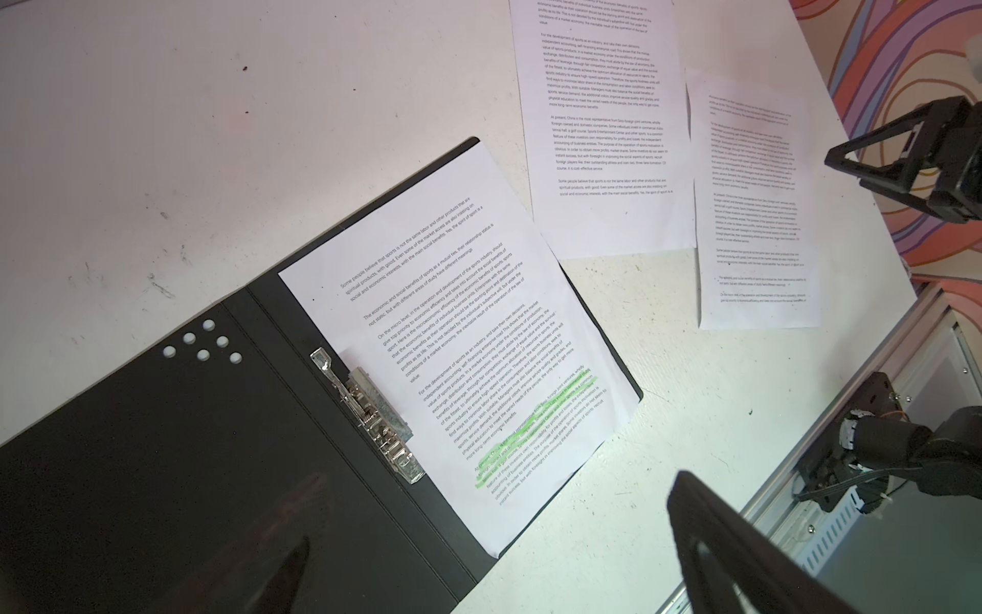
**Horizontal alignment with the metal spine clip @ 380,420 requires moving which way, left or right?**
Left

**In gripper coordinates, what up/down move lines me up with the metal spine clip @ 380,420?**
Down 12.2 centimetres

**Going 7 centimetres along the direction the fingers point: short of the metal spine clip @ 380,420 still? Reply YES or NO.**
YES

